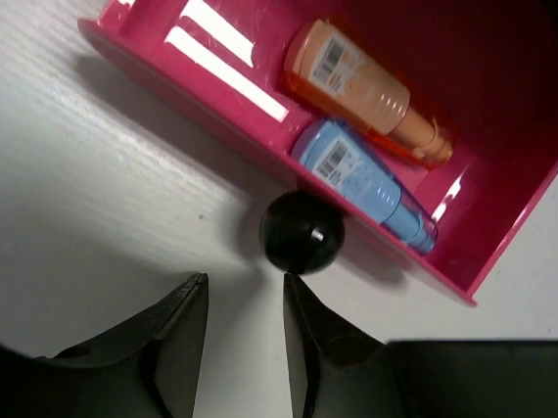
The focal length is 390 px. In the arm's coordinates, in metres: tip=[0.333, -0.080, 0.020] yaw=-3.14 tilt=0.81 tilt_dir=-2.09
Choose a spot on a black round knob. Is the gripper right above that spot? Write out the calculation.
Black round knob: at (301, 230)
Spot straight below the gripper: (233, 274)
Gap right in the picture ≈ 0.011 m
Gap up in the picture ≈ 0.023 m
Picture right, in the arm's axes = (cos(yaw), sin(yaw)) = (cos(-3.14), sin(-3.14)) = (-1.000, -0.002)
Picture up, in the arm's axes = (-sin(yaw), cos(yaw)) = (0.002, -1.000)
Move = gap right × picture right + gap up × picture up = 0.011 × (-1.000, -0.002) + 0.023 × (0.002, -1.000) = (-0.011, -0.023) m
New position = tip + move = (0.333, -0.080) + (-0.011, -0.023) = (0.322, -0.103) m
Length of the move = √((-0.011)² + (-0.023)²) = 0.025 m
Lined up (within 0.02 m)? 0.025 ≥ 0.02, so no
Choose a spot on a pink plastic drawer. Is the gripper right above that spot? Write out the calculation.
Pink plastic drawer: at (490, 61)
Spot straight below the gripper: (233, 274)
Gap right in the picture ≈ 0.111 m
Gap up in the picture ≈ 0.089 m
Picture right, in the arm's axes = (cos(yaw), sin(yaw)) = (cos(-3.14), sin(-3.14)) = (-1.000, -0.002)
Picture up, in the arm's axes = (-sin(yaw), cos(yaw)) = (0.002, -1.000)
Move = gap right × picture right + gap up × picture up = 0.111 × (-1.000, -0.002) + 0.089 × (0.002, -1.000) = (-0.111, -0.089) m
New position = tip + move = (0.333, -0.080) + (-0.111, -0.089) = (0.222, -0.169) m
Length of the move = √((-0.111)² + (-0.089)²) = 0.142 m
Lined up (within 0.02 m)? 0.142 ≥ 0.02, so no
